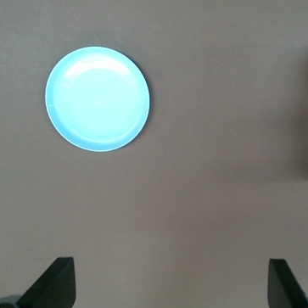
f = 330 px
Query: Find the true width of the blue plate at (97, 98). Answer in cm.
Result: roughly 18.7 centimetres
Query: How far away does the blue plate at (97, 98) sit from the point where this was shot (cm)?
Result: I'd say 59.5 centimetres.
